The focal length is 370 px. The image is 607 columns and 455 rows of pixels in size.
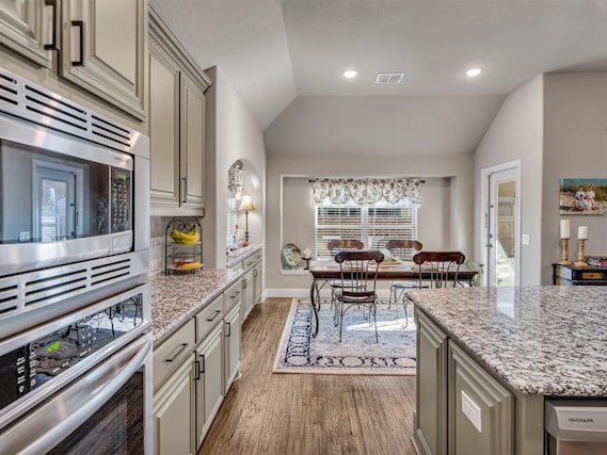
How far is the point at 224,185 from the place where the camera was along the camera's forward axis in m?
3.36

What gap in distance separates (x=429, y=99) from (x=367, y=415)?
404 centimetres

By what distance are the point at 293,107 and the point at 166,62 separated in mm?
2876

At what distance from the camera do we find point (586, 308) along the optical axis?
171cm

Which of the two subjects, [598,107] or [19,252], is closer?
[19,252]

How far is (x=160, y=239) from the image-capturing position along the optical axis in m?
2.88

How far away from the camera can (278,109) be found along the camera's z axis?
16.3 ft

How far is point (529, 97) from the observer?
168 inches

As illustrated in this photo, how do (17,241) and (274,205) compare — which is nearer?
(17,241)

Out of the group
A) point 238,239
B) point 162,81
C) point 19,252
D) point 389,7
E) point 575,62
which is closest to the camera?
point 19,252

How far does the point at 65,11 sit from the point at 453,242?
19.8ft

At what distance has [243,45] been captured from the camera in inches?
121

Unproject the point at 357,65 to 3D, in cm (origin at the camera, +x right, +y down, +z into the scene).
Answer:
(59, -174, 392)

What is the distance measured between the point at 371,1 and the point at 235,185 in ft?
9.49

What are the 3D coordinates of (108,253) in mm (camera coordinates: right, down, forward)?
(-475, 62, 906)

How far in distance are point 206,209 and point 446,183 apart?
447 cm

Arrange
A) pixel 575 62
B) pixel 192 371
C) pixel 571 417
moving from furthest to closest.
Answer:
pixel 575 62
pixel 192 371
pixel 571 417

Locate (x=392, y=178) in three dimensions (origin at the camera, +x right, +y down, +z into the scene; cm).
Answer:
(149, -82, 612)

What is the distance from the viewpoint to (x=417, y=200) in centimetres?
612

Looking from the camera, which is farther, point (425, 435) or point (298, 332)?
point (298, 332)

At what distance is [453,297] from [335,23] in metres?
2.47

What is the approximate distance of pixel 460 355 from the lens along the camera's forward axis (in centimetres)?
143

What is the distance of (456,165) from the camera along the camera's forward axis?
579 centimetres
